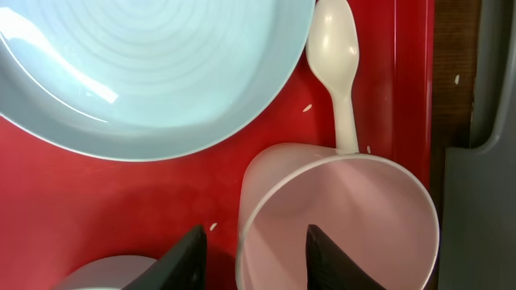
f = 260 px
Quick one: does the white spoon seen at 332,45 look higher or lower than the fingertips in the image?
higher
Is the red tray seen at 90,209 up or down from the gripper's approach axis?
down
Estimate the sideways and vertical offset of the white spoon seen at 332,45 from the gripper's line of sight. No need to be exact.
right by 4 centimetres / up by 6 centimetres
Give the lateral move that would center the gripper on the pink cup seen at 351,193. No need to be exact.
right by 5 centimetres
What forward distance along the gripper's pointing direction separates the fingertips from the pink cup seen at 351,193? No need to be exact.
5 centimetres
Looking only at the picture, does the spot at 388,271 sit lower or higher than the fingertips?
lower
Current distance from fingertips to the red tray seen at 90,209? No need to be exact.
12 centimetres
